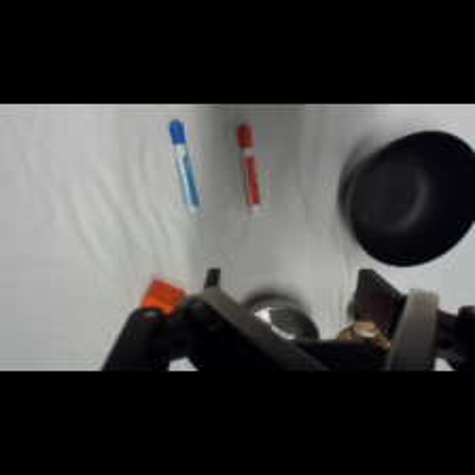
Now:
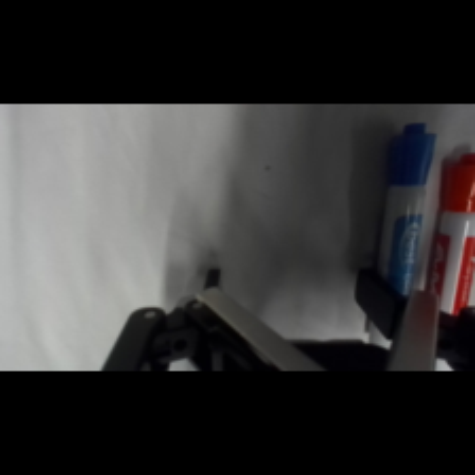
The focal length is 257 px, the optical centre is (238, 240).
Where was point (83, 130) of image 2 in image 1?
[90, 131]
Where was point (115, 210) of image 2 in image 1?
[108, 163]
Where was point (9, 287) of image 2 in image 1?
[66, 203]
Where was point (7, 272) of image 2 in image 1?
[65, 196]
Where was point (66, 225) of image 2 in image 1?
[88, 172]
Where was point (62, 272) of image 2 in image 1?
[89, 193]
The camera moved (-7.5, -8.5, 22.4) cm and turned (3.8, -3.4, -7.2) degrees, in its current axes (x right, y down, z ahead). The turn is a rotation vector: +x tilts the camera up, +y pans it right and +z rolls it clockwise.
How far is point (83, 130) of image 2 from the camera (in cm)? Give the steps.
Match in image 1: (90, 131)
Lens distortion: small
Corrected for the turn = (90, 131) rotated by (-3.8, 3.4, 7.2) degrees = (126, 138)
Disparity in x = 126 - 83 = 43 px
Pixels from centre = 126 - 238 = -112 px
Depth = (focal length × move right - pixels from centre × move ahead) / disparity = (257 × (-7.5) - (-112) × 22.4) / 43 = (-1927.5 - (-2508.8)) / 43 = 581.3 / 43 = 13.5 cm
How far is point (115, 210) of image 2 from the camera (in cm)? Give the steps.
Match in image 1: (108, 163)
Lens distortion: small
Corrected for the turn = (108, 163) rotated by (-3.8, 3.4, 7.2) degrees = (138, 169)
Disparity in y = 169 - 210 = -41 px
Pixels from centre = 169 - 240 = -71 px
Depth = (focal length × move down - pixels from centre × move ahead) / disparity = (257 × (-8.5) - (-71) × 22.4) / (-41) = (-2184.5 - (-1590.4)) / (-41) = -594.1 / (-41) = 14.5 cm
